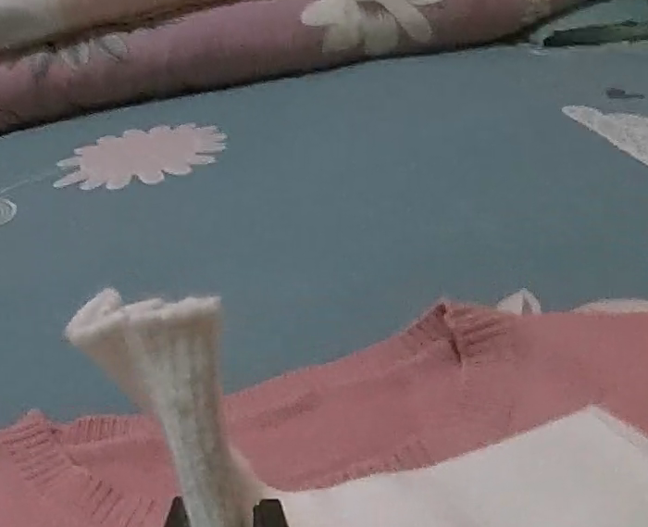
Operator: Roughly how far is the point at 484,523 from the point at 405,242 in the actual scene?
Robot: Roughly 8.2 inches.
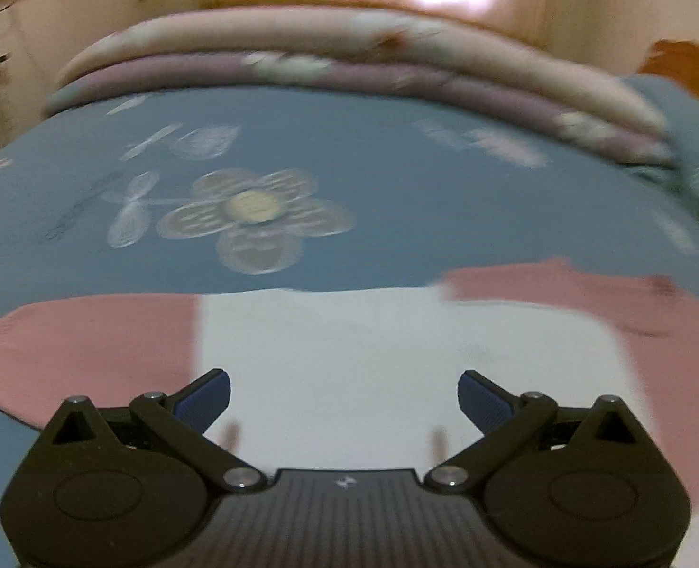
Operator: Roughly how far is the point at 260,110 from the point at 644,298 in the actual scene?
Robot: Roughly 24.8 inches.
